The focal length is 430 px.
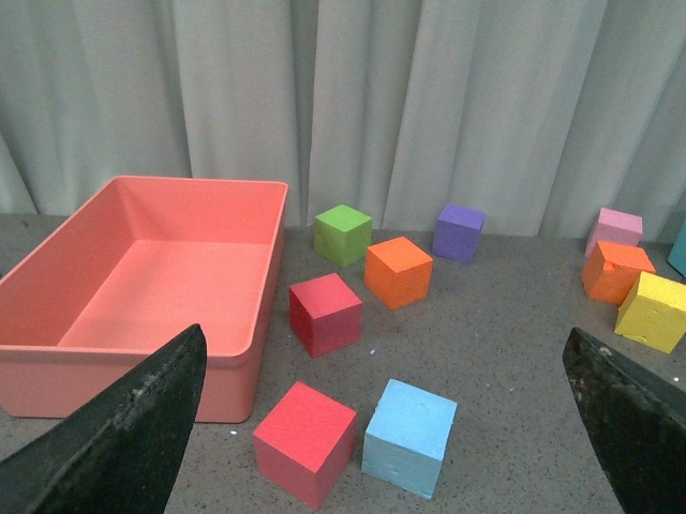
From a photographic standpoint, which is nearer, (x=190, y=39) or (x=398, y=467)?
(x=398, y=467)

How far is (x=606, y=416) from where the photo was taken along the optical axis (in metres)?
0.085

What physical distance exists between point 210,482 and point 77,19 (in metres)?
0.570

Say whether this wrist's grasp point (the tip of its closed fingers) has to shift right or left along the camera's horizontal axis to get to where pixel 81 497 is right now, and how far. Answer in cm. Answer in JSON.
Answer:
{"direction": "left", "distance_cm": 4.7}

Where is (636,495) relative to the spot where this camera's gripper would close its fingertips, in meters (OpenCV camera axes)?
(0.044, 0.025, -0.023)

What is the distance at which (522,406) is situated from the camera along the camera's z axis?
0.430m

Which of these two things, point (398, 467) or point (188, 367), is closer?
point (188, 367)

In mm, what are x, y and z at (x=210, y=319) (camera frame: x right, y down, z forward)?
(-158, 68, 514)

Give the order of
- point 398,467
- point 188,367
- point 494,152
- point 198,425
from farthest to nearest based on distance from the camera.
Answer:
point 494,152 > point 198,425 > point 398,467 > point 188,367

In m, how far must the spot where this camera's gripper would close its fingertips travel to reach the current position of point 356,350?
0.390

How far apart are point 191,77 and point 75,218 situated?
247mm

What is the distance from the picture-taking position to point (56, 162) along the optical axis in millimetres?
672

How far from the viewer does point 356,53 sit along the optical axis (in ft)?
1.857

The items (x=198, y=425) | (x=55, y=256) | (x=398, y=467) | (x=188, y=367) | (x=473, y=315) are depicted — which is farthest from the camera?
(x=473, y=315)

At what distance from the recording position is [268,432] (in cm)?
32.6

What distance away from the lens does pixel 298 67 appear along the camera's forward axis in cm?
60.1

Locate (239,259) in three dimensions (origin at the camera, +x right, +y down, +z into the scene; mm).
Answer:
(-149, -5, 623)

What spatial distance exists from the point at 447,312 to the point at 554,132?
0.317 m

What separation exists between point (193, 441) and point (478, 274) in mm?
436

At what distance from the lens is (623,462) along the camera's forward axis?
0.267ft

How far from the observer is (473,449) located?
387 millimetres

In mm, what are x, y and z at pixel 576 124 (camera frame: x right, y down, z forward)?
(354, -210, 642)

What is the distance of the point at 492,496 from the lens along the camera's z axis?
0.352 metres

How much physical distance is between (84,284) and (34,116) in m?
0.311

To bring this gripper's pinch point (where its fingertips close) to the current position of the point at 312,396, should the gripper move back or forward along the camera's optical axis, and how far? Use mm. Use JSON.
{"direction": "forward", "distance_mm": 252}

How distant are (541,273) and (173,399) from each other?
645 mm

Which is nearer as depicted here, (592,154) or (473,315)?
(473,315)
